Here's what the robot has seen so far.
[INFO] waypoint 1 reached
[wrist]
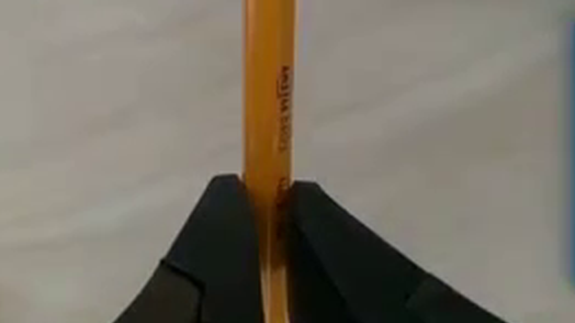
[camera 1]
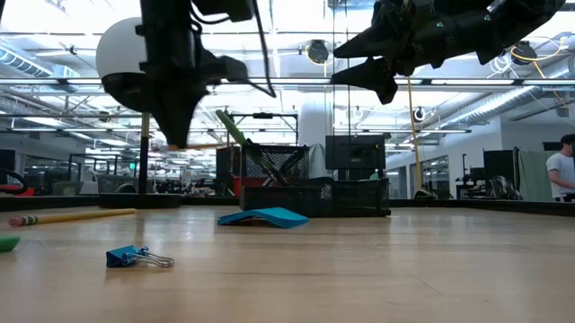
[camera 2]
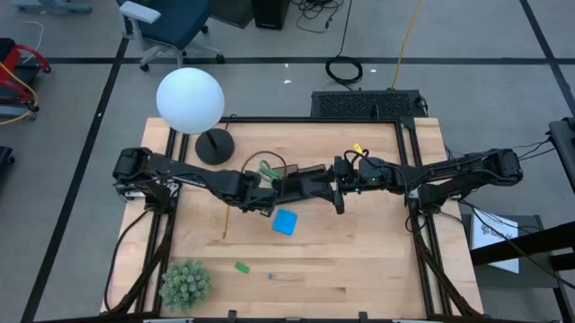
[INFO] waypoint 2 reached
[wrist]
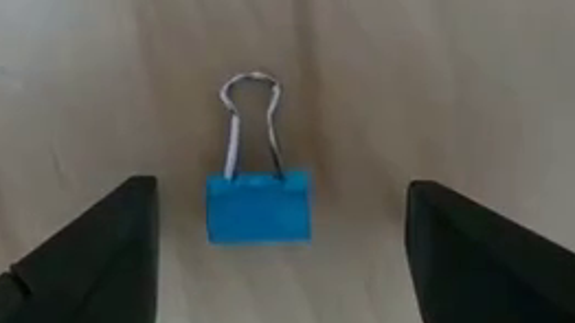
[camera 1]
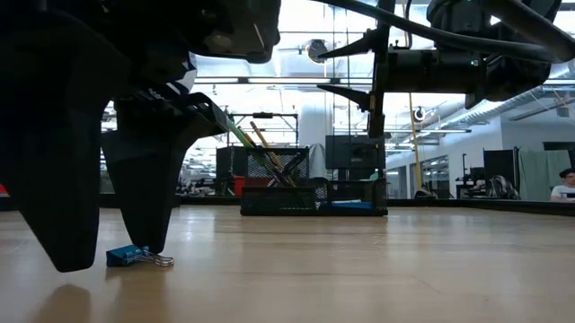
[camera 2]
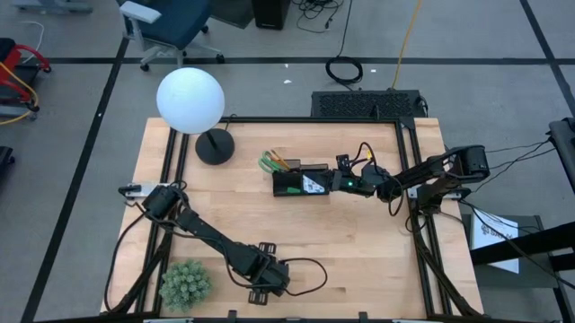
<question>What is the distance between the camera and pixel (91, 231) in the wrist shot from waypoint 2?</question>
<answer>85 millimeters</answer>
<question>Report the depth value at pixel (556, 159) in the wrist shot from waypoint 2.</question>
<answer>104 millimeters</answer>
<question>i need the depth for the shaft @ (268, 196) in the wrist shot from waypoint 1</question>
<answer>99 millimeters</answer>
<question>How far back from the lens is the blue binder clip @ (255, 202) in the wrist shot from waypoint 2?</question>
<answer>99 millimeters</answer>
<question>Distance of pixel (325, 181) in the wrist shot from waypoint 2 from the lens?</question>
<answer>101 millimeters</answer>
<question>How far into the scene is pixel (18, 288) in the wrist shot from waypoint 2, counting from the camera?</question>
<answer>70 millimeters</answer>
